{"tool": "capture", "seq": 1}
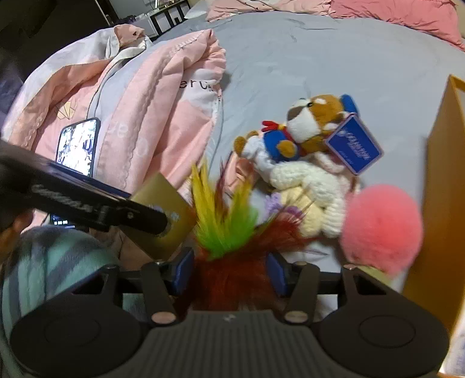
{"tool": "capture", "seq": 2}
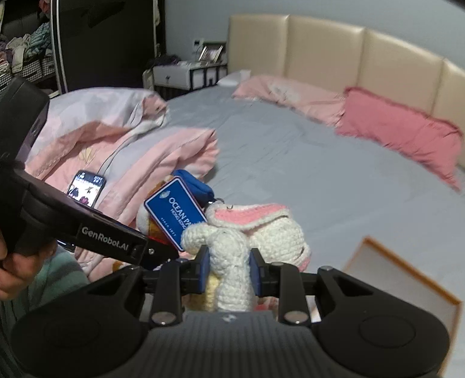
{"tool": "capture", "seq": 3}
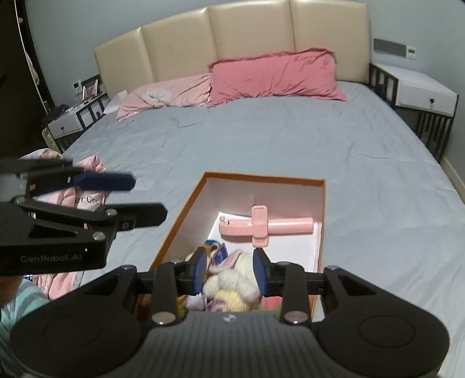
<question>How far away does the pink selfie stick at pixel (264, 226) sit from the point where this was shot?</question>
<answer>Approximately 39.9 centimeters</answer>
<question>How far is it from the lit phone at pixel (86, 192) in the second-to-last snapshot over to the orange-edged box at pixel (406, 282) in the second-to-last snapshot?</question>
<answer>Approximately 55.2 centimeters</answer>
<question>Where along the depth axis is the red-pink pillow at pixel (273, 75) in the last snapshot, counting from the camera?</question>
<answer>Approximately 102.2 centimeters</answer>
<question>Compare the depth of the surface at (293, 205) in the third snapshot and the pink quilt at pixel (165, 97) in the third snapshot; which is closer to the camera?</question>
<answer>The surface at (293, 205) in the third snapshot</answer>
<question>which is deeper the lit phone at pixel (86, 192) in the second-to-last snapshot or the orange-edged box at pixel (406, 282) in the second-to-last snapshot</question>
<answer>The lit phone</answer>
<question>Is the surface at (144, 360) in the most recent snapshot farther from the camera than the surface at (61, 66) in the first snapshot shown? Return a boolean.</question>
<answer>False</answer>
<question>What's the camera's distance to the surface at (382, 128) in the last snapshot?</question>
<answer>Approximately 67.6 centimeters</answer>
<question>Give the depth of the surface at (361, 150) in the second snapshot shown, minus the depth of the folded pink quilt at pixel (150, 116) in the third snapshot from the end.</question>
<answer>48.8 centimeters</answer>
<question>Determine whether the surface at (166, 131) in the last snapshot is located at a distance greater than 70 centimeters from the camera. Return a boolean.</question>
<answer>True</answer>
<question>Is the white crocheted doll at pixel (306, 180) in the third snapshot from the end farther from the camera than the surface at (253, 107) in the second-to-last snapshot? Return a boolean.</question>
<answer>False</answer>
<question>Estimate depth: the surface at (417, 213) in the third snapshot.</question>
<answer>Approximately 39.5 centimeters</answer>
